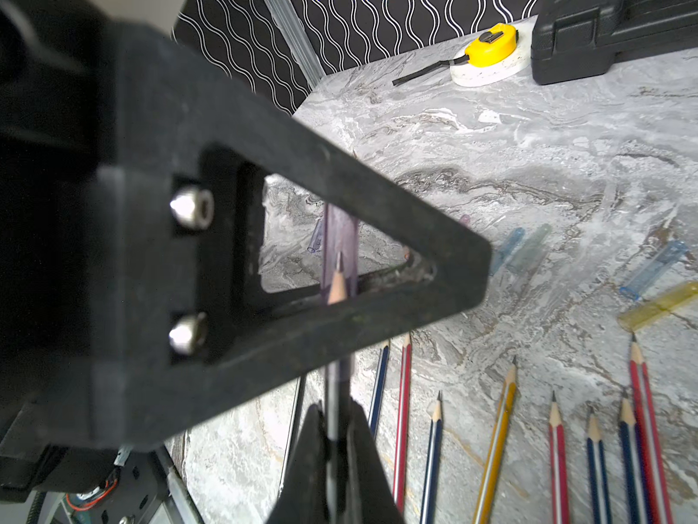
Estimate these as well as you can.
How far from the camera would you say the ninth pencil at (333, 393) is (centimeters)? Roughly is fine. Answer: 8 centimeters.
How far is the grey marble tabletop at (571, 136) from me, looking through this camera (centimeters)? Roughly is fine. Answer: 30 centimeters.
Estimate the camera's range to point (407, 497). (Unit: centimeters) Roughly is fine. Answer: 20 centimeters.
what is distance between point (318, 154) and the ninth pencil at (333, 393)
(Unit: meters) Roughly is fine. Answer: 0.05 meters.
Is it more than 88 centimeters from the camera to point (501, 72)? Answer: No.
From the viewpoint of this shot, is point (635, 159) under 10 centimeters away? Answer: No.
